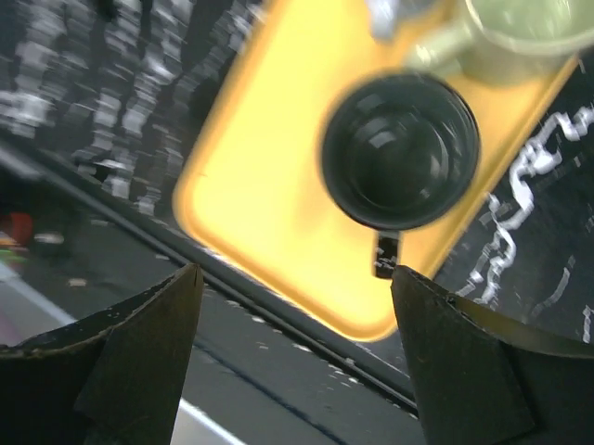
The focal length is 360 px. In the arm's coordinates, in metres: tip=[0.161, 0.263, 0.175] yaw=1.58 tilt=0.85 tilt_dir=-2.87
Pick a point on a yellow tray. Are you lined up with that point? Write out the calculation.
Yellow tray: pixel (252, 199)
Going straight down, the gripper lands at: (354, 239)
Gap right in the image ≈ -0.089 m
Gap up in the image ≈ 0.034 m
Image right, in the arm's axes = (cos(yaw), sin(yaw)) = (cos(1.58), sin(1.58)) = (-0.009, 1.000)
Image up, in the arm's axes = (-sin(yaw), cos(yaw)) = (-1.000, -0.009)
Move = gap right × image right + gap up × image up = -0.089 × (-0.009, 1.000) + 0.034 × (-1.000, -0.009) = (-0.033, -0.089) m
Target = tip + move = (0.161, 0.263) + (-0.033, -0.089) = (0.128, 0.174) m
Length of the move = √((-0.033)² + (-0.089)²) = 0.095 m
Lined up (within 0.02 m)? 0.095 ≥ 0.02, so no
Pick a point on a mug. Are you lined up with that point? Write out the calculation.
Mug: pixel (502, 42)
Going straight down, the gripper lands at: (354, 239)
Gap right in the image ≈ 0.091 m
Gap up in the image ≈ 0.111 m
Image right, in the arm's axes = (cos(yaw), sin(yaw)) = (cos(1.58), sin(1.58)) = (-0.009, 1.000)
Image up, in the arm's axes = (-sin(yaw), cos(yaw)) = (-1.000, -0.009)
Move = gap right × image right + gap up × image up = 0.091 × (-0.009, 1.000) + 0.111 × (-1.000, -0.009) = (-0.112, 0.090) m
Target = tip + move = (0.161, 0.263) + (-0.112, 0.090) = (0.049, 0.353) m
Length of the move = √((-0.112)² + 0.090²) = 0.144 m
Lined up (within 0.02 m)? 0.144 ≥ 0.02, so no
